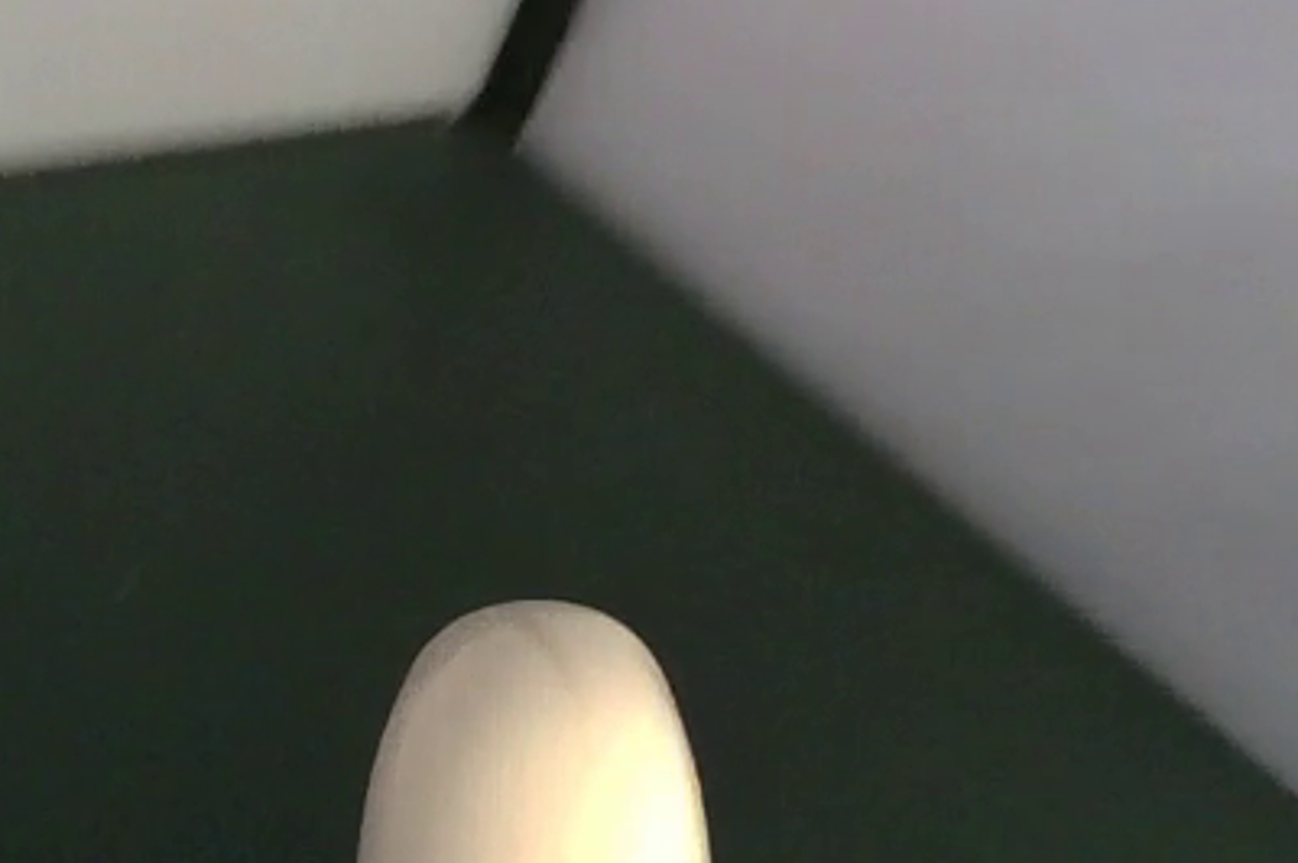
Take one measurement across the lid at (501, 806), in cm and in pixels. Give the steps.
Actual span: about 2.1 cm
Opposite edges: (368, 806), (699, 806)
Span in pixels = 699 - 368 = 331 px
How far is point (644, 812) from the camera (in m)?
0.084
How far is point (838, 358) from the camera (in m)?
0.764
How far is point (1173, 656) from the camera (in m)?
0.664
